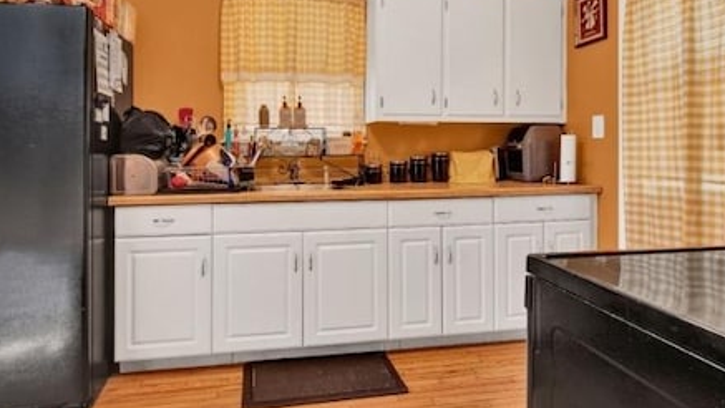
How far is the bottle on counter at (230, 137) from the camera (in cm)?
333.0
